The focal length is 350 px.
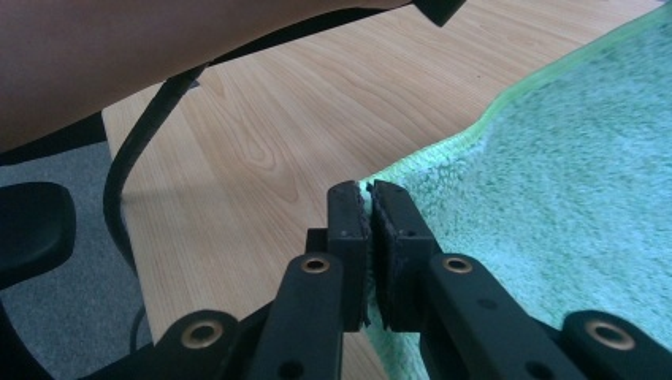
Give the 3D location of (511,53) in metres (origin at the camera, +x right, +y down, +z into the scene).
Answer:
(0.176, -0.137, 0.340)

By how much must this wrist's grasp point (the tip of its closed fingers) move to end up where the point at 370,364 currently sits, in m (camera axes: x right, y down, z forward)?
(0.007, 0.070, 0.042)

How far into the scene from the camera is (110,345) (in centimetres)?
82.2

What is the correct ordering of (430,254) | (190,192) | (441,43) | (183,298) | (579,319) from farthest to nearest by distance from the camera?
(441,43), (190,192), (183,298), (430,254), (579,319)

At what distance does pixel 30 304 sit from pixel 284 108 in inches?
41.24

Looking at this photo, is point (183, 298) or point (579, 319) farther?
point (183, 298)

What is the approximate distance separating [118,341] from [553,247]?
0.972 m

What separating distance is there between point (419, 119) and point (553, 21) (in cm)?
24.9

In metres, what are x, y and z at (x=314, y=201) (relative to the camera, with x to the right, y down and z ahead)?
(-0.013, 0.007, 0.222)

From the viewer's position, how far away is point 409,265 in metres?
0.078

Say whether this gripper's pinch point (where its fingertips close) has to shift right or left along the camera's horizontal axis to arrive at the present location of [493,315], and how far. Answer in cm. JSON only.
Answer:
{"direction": "right", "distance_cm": 1.7}

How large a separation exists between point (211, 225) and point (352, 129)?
0.423 ft

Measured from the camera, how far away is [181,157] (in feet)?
0.862

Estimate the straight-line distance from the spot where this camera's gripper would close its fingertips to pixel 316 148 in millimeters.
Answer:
154

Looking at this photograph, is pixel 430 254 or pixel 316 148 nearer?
pixel 430 254

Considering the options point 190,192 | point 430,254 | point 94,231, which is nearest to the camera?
point 430,254

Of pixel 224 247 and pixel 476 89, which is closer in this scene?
pixel 224 247

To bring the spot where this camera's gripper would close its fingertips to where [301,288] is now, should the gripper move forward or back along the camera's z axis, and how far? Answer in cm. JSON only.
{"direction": "back", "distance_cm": 4.7}

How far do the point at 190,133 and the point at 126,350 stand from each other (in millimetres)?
778

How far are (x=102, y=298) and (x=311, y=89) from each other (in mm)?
923

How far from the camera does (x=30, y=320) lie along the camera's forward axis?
0.880m

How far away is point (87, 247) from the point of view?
1024 millimetres

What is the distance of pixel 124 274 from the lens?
953 mm

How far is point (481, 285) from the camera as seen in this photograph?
65mm

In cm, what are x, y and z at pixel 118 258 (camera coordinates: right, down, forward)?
(-62.7, 19.8, 99.0)

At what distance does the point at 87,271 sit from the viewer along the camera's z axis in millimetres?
967

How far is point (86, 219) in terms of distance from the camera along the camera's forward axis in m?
1.104
